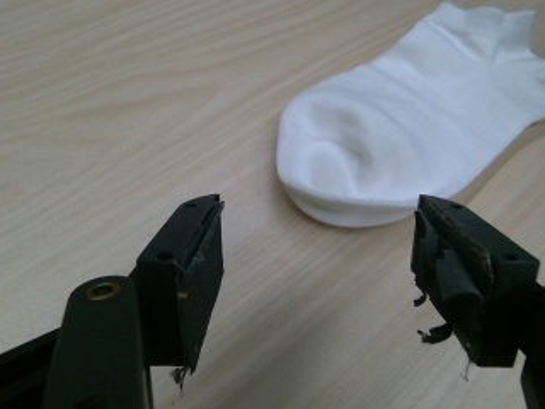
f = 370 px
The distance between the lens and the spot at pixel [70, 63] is 182 millimetres.
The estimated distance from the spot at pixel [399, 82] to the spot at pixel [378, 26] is 61 millimetres.
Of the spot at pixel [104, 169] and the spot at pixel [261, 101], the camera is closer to the spot at pixel [104, 169].
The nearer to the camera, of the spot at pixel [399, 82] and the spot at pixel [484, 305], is the spot at pixel [484, 305].
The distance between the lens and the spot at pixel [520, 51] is 209 millimetres.
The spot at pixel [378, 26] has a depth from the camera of 225 millimetres.
